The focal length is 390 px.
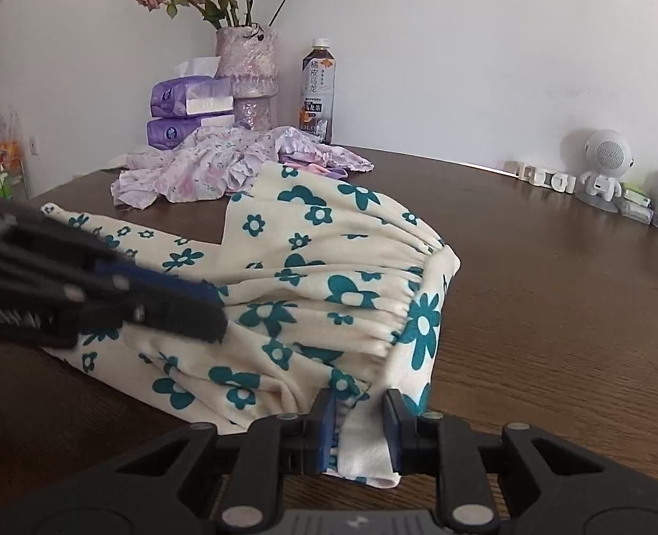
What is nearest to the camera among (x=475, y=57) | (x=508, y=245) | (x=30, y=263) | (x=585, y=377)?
(x=30, y=263)

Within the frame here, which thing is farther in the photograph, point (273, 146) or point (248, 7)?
point (248, 7)

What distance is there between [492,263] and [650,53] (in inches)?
21.98

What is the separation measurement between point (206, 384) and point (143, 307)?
5.2 centimetres

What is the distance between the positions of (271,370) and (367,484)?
6.1 cm

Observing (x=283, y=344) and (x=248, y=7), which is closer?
(x=283, y=344)

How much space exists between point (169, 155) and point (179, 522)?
0.57m

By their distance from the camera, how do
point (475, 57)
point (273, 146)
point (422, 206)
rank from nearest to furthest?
point (422, 206) < point (273, 146) < point (475, 57)

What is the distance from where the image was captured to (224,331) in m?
0.15

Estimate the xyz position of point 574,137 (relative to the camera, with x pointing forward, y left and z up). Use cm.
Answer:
(56.6, -41.8, 23.8)

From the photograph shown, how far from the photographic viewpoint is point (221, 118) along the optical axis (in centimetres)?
63.4

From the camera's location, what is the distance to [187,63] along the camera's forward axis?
2.075ft

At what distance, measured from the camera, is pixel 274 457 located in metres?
0.07

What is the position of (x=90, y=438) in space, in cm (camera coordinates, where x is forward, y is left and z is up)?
(14.9, 11.5, -7.7)

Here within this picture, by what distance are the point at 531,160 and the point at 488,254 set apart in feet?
1.30

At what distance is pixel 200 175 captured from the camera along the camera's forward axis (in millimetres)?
454

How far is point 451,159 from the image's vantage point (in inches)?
26.90

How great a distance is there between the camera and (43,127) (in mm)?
1220

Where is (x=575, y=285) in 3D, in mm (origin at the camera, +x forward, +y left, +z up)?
(294, -212, -11)

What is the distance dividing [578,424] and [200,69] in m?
0.71

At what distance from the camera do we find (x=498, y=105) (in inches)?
23.83

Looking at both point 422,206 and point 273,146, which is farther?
point 273,146

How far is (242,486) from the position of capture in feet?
0.21
